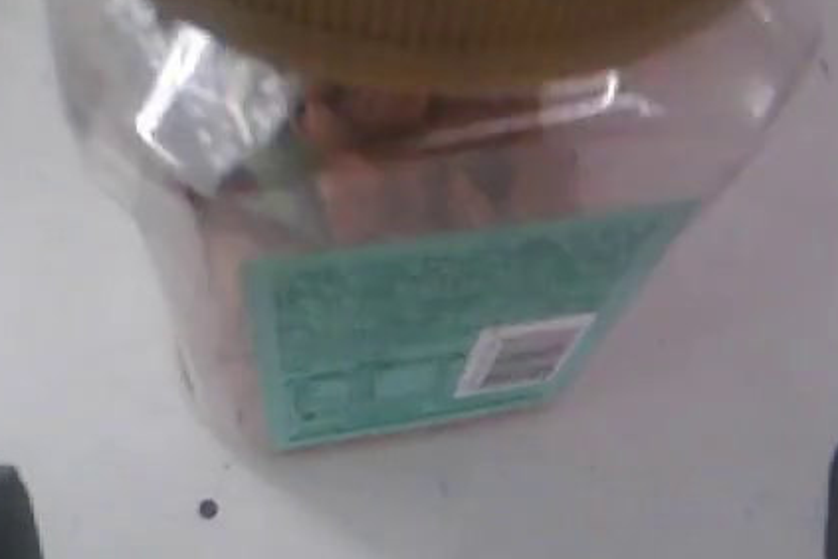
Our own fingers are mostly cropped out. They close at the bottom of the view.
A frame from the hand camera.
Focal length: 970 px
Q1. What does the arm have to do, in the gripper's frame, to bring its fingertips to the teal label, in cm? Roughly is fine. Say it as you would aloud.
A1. right: zero centimetres; up: one centimetre; forward: four centimetres

